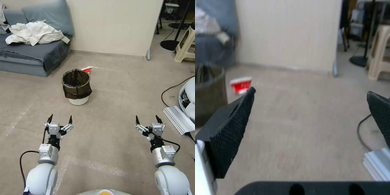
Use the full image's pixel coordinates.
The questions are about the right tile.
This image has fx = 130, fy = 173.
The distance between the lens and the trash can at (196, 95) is 2 feet.
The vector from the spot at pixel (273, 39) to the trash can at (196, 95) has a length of 4 feet.
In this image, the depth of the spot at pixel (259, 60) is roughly 5 feet.
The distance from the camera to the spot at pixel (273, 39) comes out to 5 feet.
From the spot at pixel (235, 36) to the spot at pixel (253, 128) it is 4 feet.
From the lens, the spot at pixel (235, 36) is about 5 feet away.
